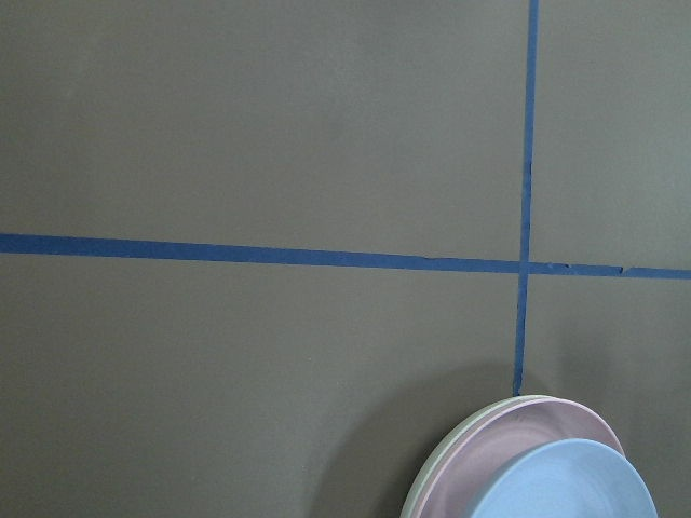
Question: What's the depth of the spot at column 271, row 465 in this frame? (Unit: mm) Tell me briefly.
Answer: Around 321 mm.

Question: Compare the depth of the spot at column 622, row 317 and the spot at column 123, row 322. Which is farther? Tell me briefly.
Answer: The spot at column 622, row 317 is further.

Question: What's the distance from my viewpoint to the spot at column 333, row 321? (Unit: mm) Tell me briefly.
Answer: The camera is 338 mm from the spot at column 333, row 321.

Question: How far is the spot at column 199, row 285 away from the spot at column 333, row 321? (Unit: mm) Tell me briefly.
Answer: About 91 mm apart.

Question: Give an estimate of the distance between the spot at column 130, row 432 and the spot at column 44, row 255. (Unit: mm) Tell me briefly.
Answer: Around 108 mm, point to point.

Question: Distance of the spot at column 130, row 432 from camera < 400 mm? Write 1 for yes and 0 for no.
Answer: 1

